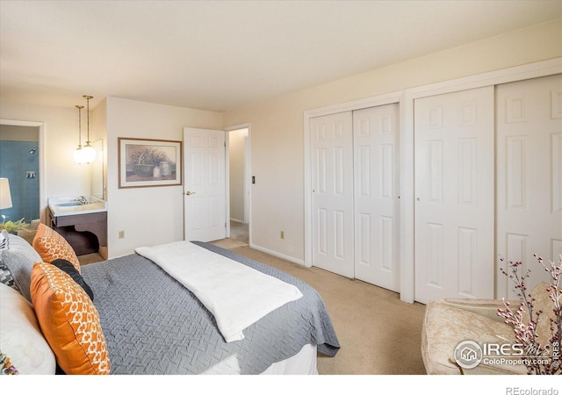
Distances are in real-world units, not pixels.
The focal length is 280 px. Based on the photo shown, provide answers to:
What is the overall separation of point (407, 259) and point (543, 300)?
131 cm

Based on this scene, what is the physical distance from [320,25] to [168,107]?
10.4 ft

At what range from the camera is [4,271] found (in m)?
1.32

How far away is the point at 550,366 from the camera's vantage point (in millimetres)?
768

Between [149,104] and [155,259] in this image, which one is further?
[149,104]

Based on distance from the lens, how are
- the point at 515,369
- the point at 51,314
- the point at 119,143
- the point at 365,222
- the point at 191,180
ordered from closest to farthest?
the point at 51,314 → the point at 515,369 → the point at 365,222 → the point at 119,143 → the point at 191,180

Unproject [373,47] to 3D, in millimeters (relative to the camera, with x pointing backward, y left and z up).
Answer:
(-2383, -794, 1283)

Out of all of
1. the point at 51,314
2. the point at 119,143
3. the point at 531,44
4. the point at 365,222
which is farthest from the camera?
the point at 119,143

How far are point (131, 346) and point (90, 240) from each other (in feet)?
12.3

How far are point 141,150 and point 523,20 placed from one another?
4.41 metres

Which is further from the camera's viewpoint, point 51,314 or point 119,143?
point 119,143

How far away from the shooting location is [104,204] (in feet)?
12.8

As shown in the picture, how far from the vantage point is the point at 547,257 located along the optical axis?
2.03m

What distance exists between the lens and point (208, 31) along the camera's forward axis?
2.10m

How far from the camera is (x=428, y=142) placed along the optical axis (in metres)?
2.55

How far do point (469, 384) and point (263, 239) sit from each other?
375 centimetres

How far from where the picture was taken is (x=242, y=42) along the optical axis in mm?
2291

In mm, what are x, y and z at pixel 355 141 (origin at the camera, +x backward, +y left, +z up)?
(-3143, -839, 630)

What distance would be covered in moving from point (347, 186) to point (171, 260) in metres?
2.05

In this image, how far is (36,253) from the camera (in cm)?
165

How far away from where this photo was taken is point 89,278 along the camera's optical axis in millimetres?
1878

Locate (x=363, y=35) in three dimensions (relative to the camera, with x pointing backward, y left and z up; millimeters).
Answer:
(-2174, -649, 1267)

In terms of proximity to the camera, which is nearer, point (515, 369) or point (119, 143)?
point (515, 369)
